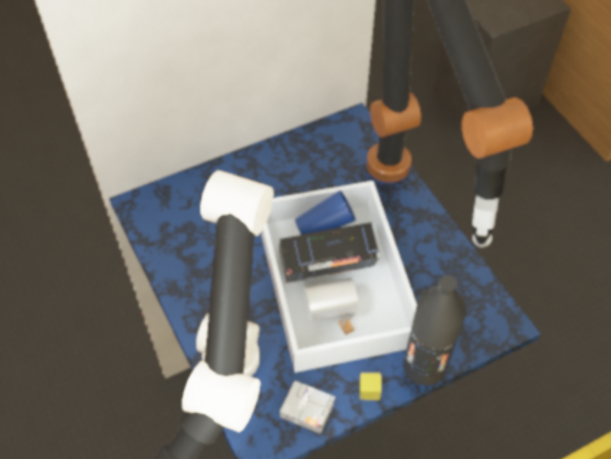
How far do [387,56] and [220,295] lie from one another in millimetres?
657

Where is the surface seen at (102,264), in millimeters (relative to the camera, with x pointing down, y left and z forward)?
(124, 725, 2834)

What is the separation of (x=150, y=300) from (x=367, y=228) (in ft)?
2.65

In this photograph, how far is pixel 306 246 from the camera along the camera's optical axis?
5.334 ft

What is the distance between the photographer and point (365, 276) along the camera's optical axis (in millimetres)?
1685

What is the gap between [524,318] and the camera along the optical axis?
162.8cm

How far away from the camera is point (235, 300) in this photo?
122.9 cm

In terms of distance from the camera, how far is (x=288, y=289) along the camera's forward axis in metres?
1.67

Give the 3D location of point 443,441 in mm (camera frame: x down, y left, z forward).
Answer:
(665, -435, 2440)

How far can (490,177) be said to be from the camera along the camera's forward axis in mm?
1346

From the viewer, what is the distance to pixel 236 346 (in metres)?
1.21

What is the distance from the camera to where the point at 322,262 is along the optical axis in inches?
63.69

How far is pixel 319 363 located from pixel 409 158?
1.834 feet

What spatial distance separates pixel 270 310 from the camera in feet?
5.38

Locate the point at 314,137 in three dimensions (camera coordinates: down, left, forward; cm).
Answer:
(-22.2, -2.1, 192.5)

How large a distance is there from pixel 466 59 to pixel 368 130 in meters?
0.66
